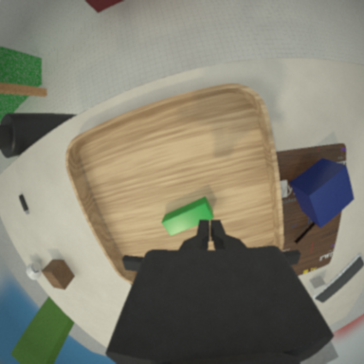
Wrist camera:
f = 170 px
1. What's the distance to the block at 188,216 from the camera position? Report lengths in centimeters. Just the number.
20.0
2. What's the distance to the tray at 179,172 from the camera position? Report lengths in centimeters. Just the number.
20.9
3. What's the distance to the surface at 139,244 from the camera position? Report lengths in centimeters. Just the number.
24.8
4. What's the distance to the phone at 340,279 from the camera position? Report lengths in centimeters. Just the number.
23.0
